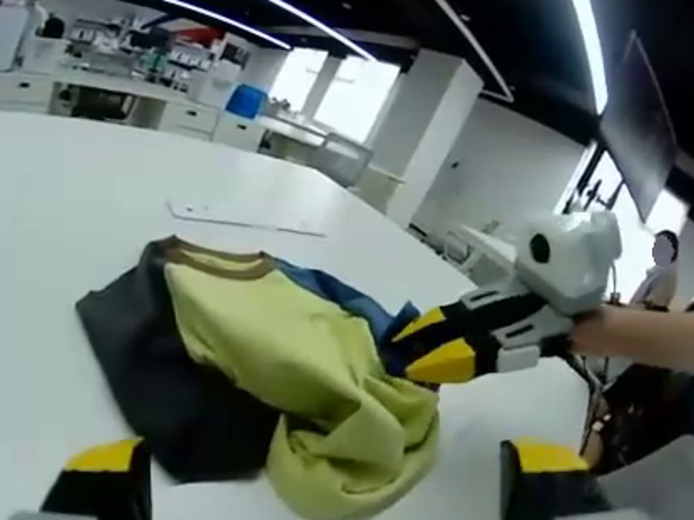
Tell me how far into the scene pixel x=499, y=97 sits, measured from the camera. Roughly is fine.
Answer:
Pixel x=499, y=97 appears at a camera distance of 4.8 metres.
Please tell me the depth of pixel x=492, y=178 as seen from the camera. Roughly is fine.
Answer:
From the lens, pixel x=492, y=178 is about 4.9 metres away.
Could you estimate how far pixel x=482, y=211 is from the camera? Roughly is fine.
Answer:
Pixel x=482, y=211 lies at roughly 5.0 metres from the camera.
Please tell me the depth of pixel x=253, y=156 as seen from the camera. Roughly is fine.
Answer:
Pixel x=253, y=156 is at a depth of 1.1 metres.
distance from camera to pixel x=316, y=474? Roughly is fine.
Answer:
The z-distance from the camera to pixel x=316, y=474 is 0.2 metres.
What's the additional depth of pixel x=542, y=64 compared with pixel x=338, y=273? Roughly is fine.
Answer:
From the viewpoint, pixel x=542, y=64 is farther than pixel x=338, y=273 by approximately 2.6 metres.
